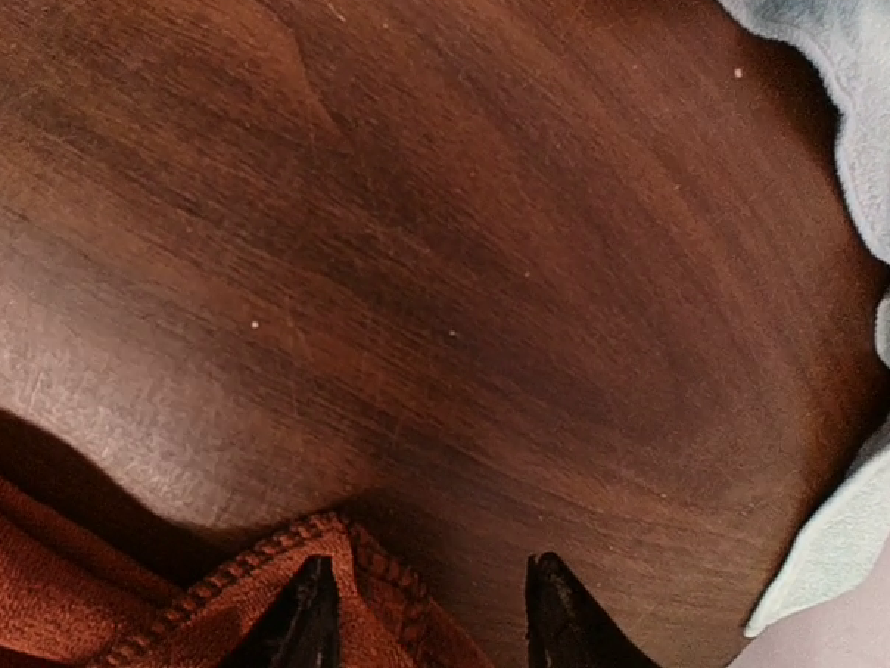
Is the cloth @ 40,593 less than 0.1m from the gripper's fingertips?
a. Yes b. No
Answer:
a. Yes
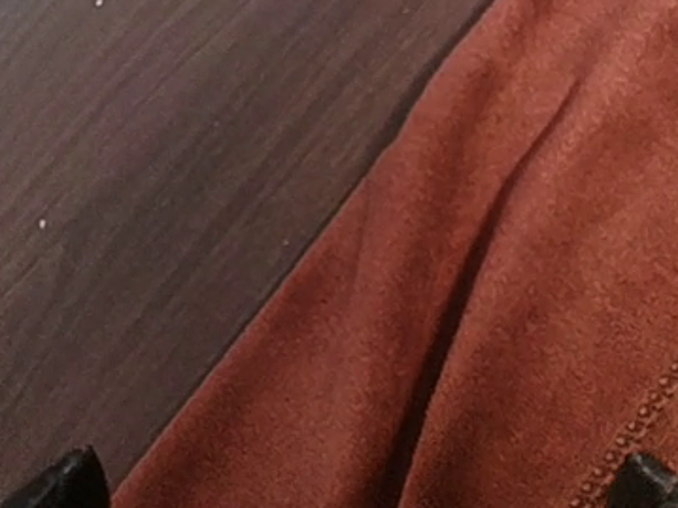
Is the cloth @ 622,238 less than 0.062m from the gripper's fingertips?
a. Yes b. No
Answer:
b. No
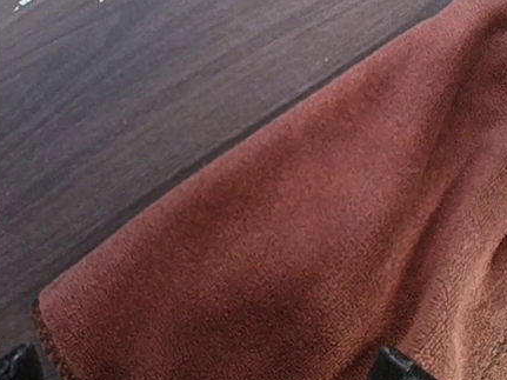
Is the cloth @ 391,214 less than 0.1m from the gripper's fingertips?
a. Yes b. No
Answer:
a. Yes
